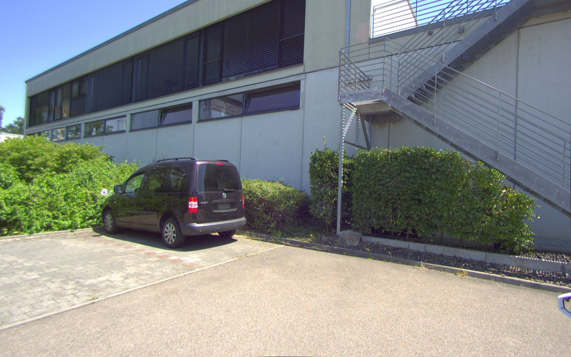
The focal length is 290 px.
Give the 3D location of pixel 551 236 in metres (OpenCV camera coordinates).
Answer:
(5.72, 1.16, 6.34)

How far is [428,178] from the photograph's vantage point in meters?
5.66

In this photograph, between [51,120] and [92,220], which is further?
[51,120]

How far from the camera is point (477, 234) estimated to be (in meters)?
5.31

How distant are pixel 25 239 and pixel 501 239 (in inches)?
382

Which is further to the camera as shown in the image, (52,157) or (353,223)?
(52,157)

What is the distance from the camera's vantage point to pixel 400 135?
8.21 m

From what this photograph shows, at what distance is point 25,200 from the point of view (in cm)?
715

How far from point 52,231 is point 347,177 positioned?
24.6ft

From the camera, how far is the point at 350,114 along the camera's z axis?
9022 millimetres

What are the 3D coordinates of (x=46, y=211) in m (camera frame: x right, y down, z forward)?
(-6.14, 0.74, 7.46)

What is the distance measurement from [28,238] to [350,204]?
23.3 feet

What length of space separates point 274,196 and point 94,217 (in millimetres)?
5474

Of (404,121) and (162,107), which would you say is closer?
(404,121)

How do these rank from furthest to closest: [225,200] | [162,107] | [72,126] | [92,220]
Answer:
[72,126], [162,107], [92,220], [225,200]

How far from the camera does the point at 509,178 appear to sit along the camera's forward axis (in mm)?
5485

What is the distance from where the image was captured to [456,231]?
5.46 meters

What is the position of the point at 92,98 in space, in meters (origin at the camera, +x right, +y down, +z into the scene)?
(-12.52, -5.03, 18.77)

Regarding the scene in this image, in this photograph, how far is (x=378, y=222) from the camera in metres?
6.33

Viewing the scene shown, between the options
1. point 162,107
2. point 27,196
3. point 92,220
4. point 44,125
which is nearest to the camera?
point 27,196

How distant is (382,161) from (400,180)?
524 millimetres

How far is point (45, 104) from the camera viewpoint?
23.3m

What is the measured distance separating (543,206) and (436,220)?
2.90 m
